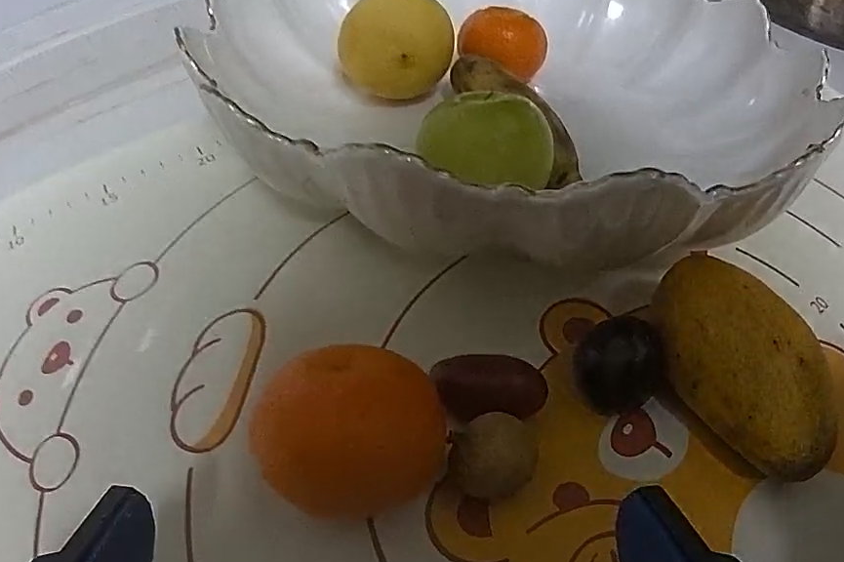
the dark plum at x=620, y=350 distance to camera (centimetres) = 16.0
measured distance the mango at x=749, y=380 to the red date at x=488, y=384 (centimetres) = 7.4
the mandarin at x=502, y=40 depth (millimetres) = 264
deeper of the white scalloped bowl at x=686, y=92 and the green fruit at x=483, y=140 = white scalloped bowl
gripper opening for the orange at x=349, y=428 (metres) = 0.047
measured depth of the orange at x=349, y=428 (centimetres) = 13.1
